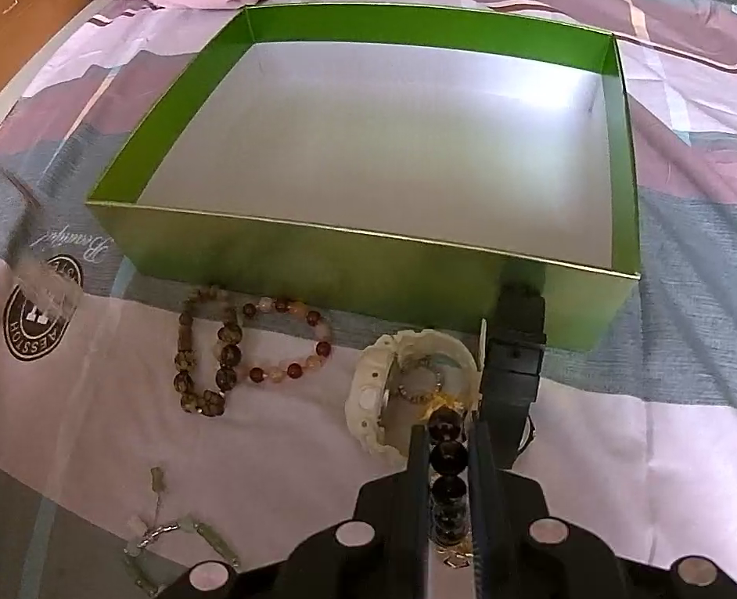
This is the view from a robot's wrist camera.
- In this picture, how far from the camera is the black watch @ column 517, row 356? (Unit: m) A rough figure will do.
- 0.16 m
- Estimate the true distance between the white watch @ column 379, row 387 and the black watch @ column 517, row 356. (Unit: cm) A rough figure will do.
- 6 cm
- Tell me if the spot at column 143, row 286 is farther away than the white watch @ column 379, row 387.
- yes
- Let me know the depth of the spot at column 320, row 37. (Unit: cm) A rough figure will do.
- 33 cm
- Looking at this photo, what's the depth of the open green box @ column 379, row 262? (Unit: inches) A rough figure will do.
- 8 in
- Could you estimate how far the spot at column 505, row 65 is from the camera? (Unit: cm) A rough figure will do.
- 30 cm
